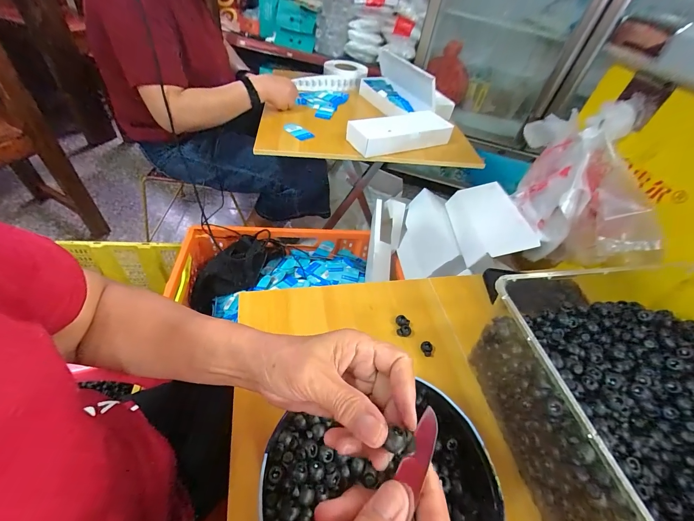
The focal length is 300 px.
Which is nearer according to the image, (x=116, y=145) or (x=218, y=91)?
(x=218, y=91)

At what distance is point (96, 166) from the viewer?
1402mm

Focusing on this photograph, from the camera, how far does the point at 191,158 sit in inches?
32.01

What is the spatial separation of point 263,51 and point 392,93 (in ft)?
2.991

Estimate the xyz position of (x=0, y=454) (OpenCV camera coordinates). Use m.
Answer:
(-0.181, 0.101, 0.157)

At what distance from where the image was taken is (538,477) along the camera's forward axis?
28.8 centimetres

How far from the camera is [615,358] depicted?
0.335 metres

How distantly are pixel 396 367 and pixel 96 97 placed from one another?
6.488ft

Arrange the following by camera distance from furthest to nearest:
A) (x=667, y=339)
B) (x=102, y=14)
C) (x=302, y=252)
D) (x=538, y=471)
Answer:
(x=302, y=252), (x=102, y=14), (x=667, y=339), (x=538, y=471)

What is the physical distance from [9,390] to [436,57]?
166.7 cm

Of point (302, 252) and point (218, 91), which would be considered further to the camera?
point (302, 252)

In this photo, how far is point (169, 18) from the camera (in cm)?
69.1

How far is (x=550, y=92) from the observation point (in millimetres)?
1254

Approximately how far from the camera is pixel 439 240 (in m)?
0.851

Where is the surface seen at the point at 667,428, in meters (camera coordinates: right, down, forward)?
(0.329, 0.173, 0.309)

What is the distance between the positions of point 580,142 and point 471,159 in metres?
0.333

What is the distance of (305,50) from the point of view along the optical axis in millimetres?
1486

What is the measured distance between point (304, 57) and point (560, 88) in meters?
1.145

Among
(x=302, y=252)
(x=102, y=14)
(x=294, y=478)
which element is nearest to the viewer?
(x=294, y=478)

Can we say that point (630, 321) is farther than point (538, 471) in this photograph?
Yes

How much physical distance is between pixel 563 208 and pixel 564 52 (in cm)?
100.3

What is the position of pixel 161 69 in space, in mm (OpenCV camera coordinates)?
(-422, -434, 681)

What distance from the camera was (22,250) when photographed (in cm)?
24.7
